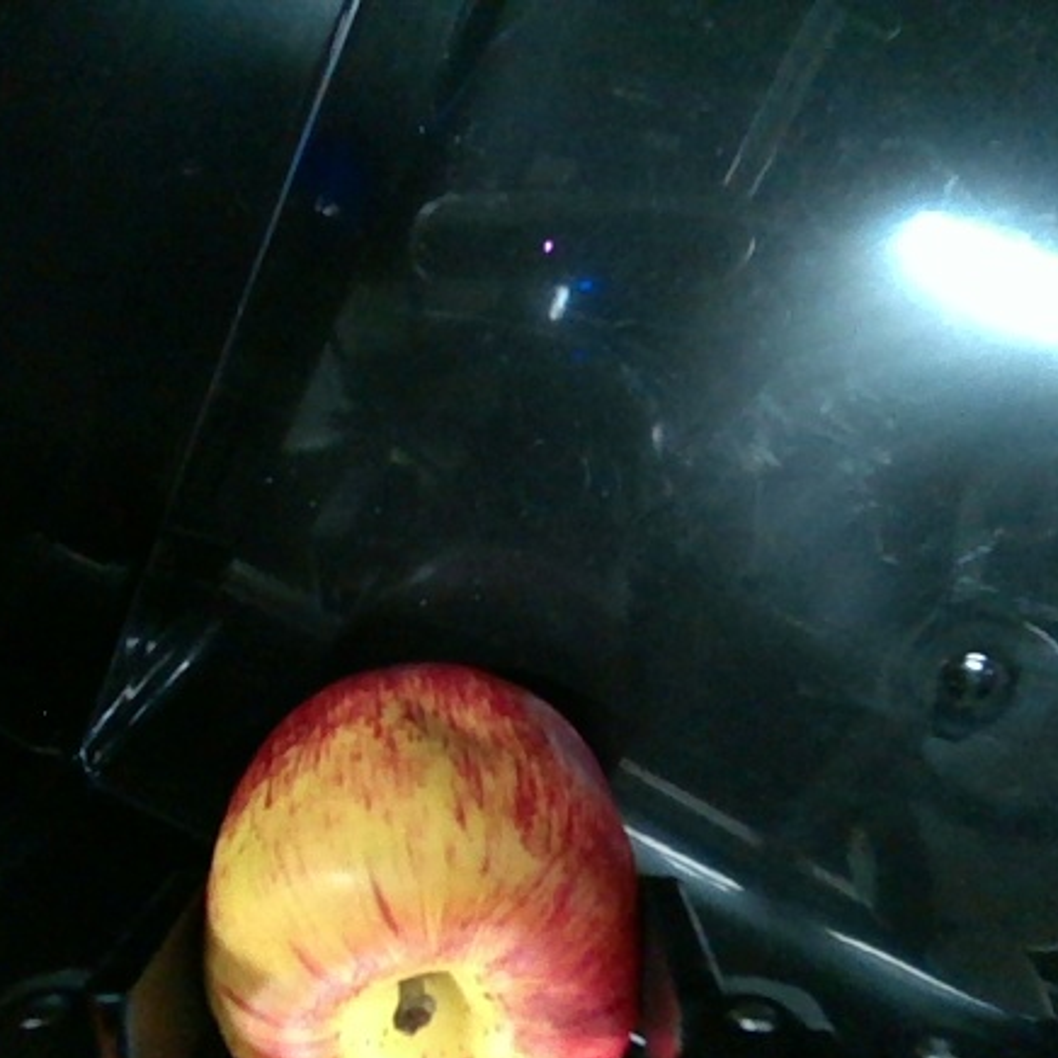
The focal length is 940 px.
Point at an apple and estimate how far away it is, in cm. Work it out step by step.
Location: (423, 886)
Edge pixels: (207, 913), (634, 913)
Size in pixels = 634 − 207 = 427 px
Actual size ≈ 6.3 cm
Depth = focal length × actual size / size in pixels = 940 × 6.3 / 427 = 13.9 cm
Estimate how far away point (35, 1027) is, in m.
0.11
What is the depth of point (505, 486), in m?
0.17
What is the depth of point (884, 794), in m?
0.18
